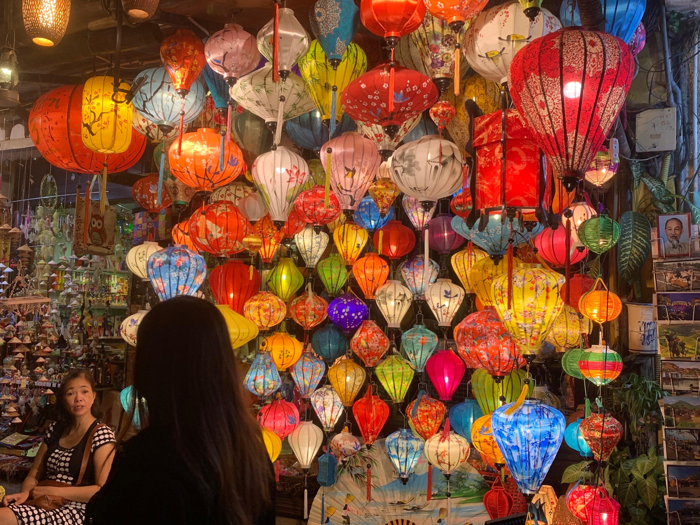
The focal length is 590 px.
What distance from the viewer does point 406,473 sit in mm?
3911

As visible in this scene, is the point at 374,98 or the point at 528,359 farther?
the point at 528,359

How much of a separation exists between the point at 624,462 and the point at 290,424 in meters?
2.10

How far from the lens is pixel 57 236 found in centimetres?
751

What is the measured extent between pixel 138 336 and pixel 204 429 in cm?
26

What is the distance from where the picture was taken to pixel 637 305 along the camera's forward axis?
3964mm

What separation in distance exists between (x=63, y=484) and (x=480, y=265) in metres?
2.58

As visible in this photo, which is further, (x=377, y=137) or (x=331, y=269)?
(x=331, y=269)

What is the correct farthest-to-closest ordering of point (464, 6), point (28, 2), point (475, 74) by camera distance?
1. point (475, 74)
2. point (28, 2)
3. point (464, 6)

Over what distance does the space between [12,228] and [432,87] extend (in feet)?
17.2

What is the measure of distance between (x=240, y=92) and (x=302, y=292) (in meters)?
3.34

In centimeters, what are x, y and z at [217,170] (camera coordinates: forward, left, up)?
(323, 74, 51)

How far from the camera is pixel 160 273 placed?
126 inches

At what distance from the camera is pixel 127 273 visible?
7.35 meters

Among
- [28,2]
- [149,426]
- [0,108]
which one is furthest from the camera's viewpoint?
[0,108]

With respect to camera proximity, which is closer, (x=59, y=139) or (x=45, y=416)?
(x=59, y=139)

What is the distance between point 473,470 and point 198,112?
3296mm

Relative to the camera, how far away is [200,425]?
1.17 metres

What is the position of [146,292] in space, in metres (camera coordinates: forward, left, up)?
(6.54, 2.29, -0.34)

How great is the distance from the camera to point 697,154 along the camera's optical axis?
4.61 metres

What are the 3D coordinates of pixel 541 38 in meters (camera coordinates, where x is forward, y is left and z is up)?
(2.06, -0.67, 0.78)

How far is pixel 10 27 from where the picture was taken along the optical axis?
371cm

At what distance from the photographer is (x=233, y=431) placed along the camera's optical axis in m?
1.23
